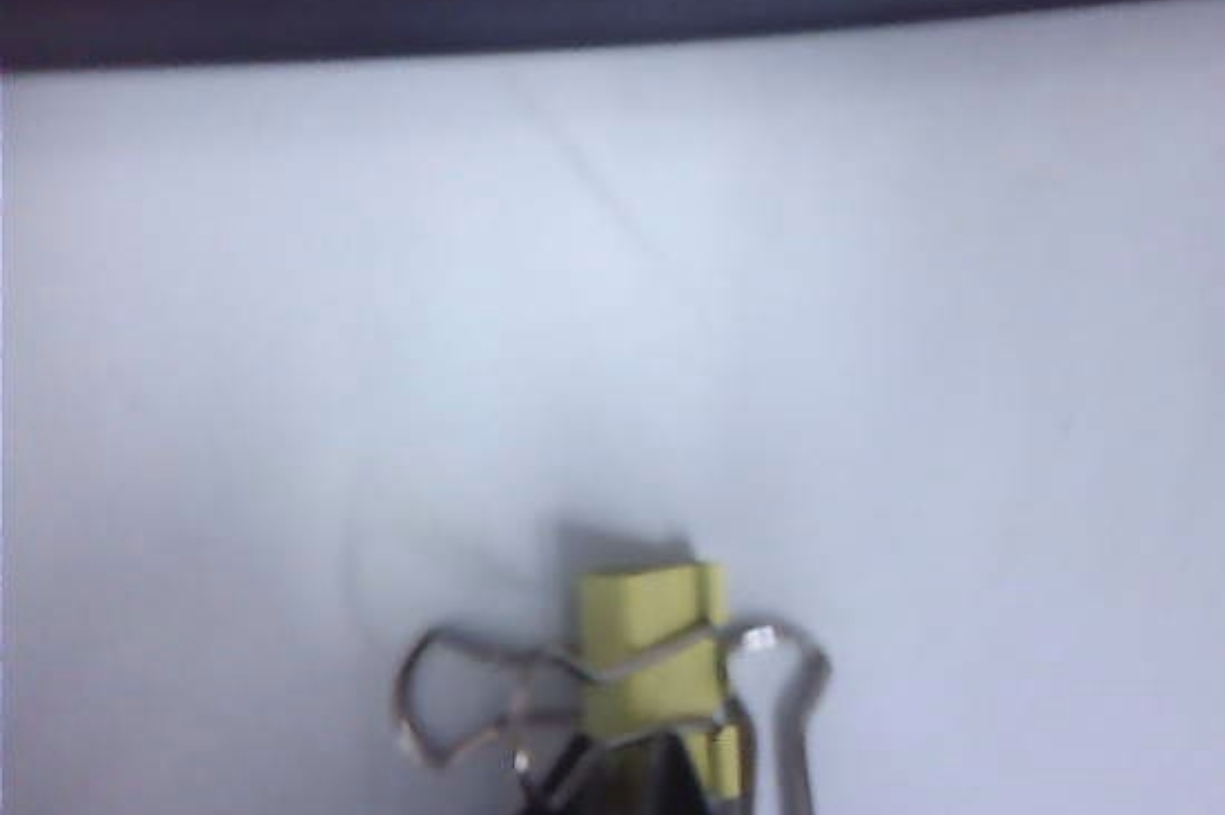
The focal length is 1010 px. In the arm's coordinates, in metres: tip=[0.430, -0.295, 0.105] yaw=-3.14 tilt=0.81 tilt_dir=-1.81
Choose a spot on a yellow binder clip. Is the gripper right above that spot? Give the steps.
Yellow binder clip: pixel (653, 633)
Spot straight below the gripper: (619, 756)
Error right in the image ≈ 0.003 m
Error up in the image ≈ 0.012 m
Image right, in the arm's axes = (cos(yaw), sin(yaw)) = (cos(-3.14), sin(-3.14)) = (-1.000, -0.002)
Image up, in the arm's axes = (-sin(yaw), cos(yaw)) = (0.002, -1.000)
Move = error right × image right + error up × image up = 0.003 × (-1.000, -0.002) + 0.012 × (0.002, -1.000) = (-0.003, -0.012) m
Target = tip + move = (0.430, -0.295) + (-0.003, -0.012) = (0.427, -0.307) m
Distance to move = √((-0.003)² + (-0.012)²) = 0.012 m
Lined up (within 0.02 m)? 0.012 < 0.02, so yes
